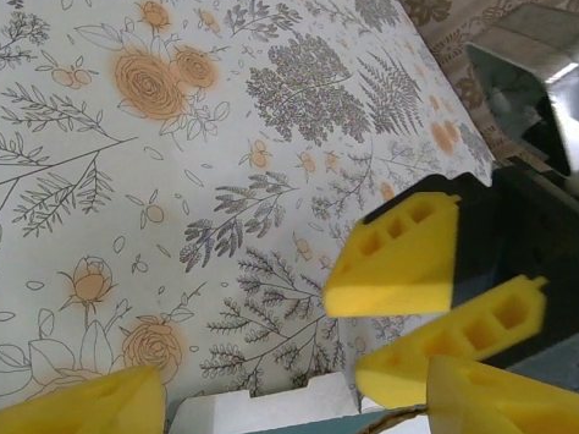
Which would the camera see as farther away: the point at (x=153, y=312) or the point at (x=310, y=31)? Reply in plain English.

From the camera's viewpoint, the farther of the point at (x=153, y=312) and the point at (x=310, y=31) is the point at (x=310, y=31).

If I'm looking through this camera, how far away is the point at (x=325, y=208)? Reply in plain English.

The point at (x=325, y=208) appears at a camera distance of 32.4cm.

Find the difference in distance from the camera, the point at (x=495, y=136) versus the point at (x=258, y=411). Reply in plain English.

Behind the point at (x=258, y=411), at a greater camera distance, sits the point at (x=495, y=136), by 46.8cm.

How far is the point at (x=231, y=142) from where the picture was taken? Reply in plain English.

Looking through the camera, the point at (x=231, y=142) is about 28.5cm away.

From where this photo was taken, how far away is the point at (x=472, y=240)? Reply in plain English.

The image puts the point at (x=472, y=240) at a depth of 19.0cm.

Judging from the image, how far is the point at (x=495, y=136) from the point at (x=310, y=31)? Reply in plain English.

The real-world distance between the point at (x=495, y=136) and the point at (x=310, y=31) is approximately 38.6cm.

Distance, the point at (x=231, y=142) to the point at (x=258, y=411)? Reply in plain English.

The distance from the point at (x=231, y=142) to the point at (x=258, y=411) is 15.1cm.

